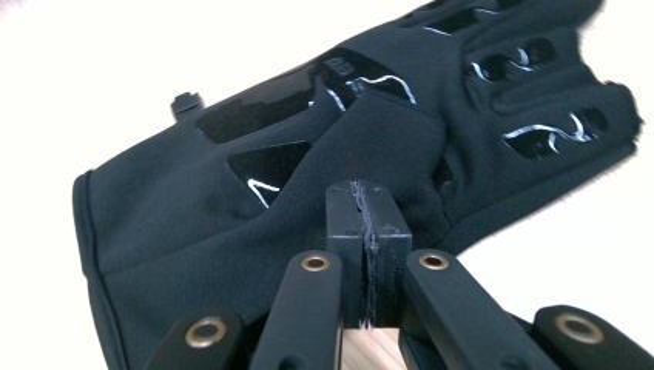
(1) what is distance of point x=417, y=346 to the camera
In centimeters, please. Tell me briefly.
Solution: Point x=417, y=346 appears at a camera distance of 6.7 cm.
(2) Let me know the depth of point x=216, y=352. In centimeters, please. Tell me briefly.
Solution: Point x=216, y=352 sits 5.1 cm from the camera.
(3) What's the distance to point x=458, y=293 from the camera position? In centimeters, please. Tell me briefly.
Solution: The range from the camera to point x=458, y=293 is 6.0 cm.
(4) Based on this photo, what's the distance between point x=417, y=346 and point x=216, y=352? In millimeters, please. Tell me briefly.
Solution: As the crow flies, point x=417, y=346 to point x=216, y=352 is 40 mm.
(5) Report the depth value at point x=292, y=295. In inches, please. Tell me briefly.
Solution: From where the picture was taken, point x=292, y=295 is about 2.4 in away.
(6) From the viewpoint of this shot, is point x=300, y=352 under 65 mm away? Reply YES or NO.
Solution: YES.
